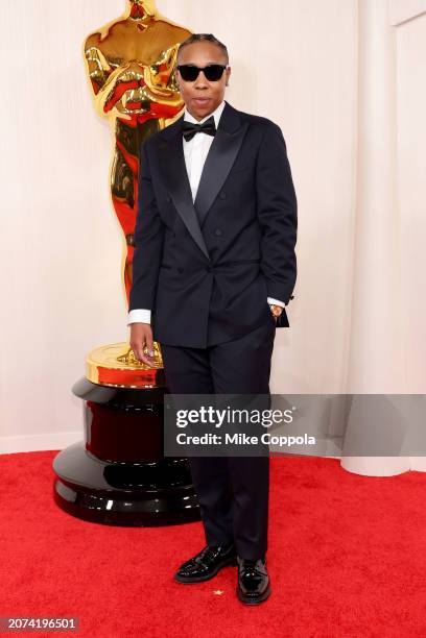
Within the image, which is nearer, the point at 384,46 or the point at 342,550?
the point at 342,550

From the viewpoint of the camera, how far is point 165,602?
6.64 ft

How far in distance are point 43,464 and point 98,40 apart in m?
1.80

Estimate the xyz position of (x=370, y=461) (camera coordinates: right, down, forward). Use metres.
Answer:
(0.66, 0.60, 3.05)

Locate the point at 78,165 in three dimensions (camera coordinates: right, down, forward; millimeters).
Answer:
(-613, -704, 3311)

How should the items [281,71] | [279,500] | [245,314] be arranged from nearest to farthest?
1. [245,314]
2. [279,500]
3. [281,71]

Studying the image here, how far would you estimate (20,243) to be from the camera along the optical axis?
130 inches

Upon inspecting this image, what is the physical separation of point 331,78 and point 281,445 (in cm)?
172

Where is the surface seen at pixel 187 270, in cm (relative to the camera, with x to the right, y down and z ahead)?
(-7, -14, 202)

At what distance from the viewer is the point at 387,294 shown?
305 centimetres

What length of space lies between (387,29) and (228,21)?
0.74 meters

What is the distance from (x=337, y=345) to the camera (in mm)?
3396

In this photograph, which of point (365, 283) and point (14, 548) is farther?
point (365, 283)

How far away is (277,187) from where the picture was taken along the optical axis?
1953mm

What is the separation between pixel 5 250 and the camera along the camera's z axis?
3303 millimetres

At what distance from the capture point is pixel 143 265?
82.7 inches

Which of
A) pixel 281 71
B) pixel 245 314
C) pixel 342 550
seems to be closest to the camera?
pixel 245 314

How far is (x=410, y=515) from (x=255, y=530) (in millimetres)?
826

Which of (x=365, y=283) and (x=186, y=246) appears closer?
(x=186, y=246)

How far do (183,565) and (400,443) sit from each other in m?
1.30

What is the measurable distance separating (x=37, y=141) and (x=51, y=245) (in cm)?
47

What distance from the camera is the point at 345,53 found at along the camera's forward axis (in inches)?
128

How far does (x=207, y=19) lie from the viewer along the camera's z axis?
10.8 ft
